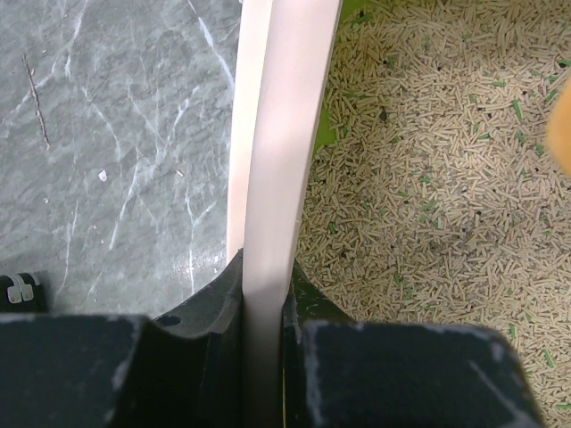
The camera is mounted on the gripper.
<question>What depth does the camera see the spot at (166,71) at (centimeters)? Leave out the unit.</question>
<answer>32.1</answer>
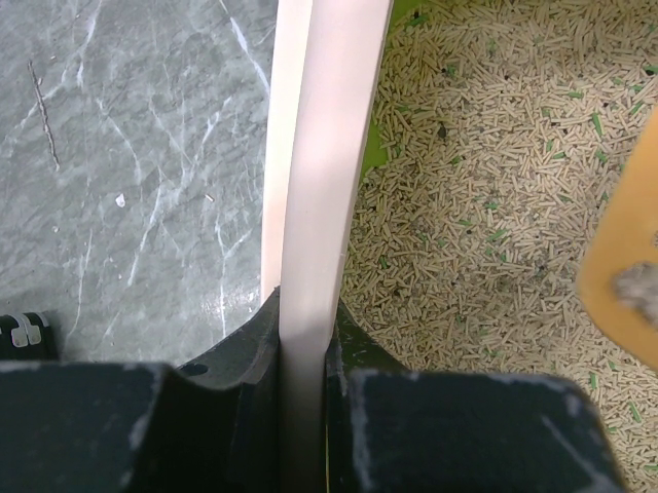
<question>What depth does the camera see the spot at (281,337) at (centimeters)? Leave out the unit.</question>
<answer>9.5</answer>
